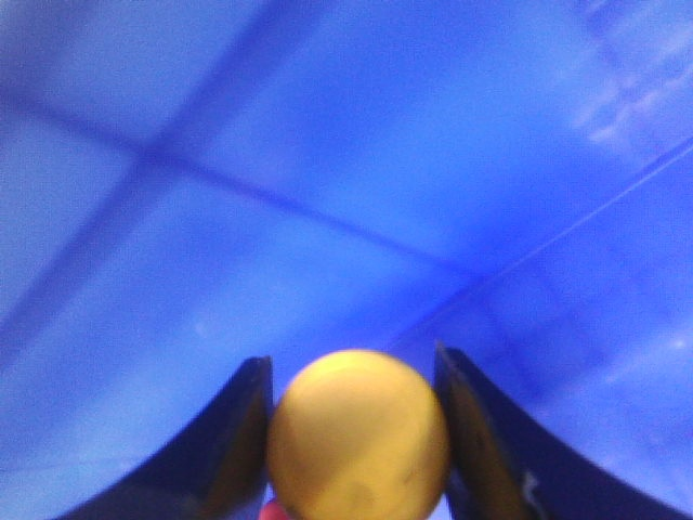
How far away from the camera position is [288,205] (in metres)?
0.122

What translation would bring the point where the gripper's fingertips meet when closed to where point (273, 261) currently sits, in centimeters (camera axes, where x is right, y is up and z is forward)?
(-2.1, 2.8, 2.1)

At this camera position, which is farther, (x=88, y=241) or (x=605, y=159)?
(x=605, y=159)

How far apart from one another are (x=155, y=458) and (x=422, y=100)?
81mm

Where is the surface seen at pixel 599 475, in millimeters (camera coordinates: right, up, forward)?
(33, -29, 69)

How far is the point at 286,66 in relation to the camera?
0.092 metres

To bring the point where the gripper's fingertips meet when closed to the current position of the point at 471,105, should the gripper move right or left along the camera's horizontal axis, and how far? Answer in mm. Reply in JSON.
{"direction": "right", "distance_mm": 25}

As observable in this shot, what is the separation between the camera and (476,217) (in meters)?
0.156

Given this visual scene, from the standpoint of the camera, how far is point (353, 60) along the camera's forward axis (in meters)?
0.096

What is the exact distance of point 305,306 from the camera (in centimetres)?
16.3

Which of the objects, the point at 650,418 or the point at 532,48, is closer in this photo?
the point at 532,48

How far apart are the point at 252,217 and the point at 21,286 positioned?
50mm

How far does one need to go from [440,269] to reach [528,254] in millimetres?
33

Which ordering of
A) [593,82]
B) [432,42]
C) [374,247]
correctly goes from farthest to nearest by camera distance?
[374,247], [593,82], [432,42]

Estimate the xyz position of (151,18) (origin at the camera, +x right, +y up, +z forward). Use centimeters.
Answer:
(-2.8, 3.3, 7.8)

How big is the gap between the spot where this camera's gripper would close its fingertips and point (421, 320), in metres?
0.088

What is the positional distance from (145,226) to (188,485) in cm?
5.9

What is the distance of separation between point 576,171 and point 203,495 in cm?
13.3

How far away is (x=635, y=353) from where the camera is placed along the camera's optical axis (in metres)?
0.159

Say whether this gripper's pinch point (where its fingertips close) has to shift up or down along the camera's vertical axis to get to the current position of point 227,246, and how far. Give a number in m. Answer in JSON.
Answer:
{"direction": "up", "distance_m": 0.032}

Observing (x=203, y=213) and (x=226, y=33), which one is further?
(x=203, y=213)

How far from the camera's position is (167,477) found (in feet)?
0.235

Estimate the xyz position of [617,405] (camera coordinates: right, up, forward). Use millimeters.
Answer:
(81, -47, 159)

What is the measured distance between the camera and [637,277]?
0.162 m

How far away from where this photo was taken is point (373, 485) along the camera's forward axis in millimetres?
89

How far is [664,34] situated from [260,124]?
0.092 m

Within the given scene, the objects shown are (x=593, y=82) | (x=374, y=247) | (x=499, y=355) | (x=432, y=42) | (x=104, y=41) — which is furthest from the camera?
(x=499, y=355)
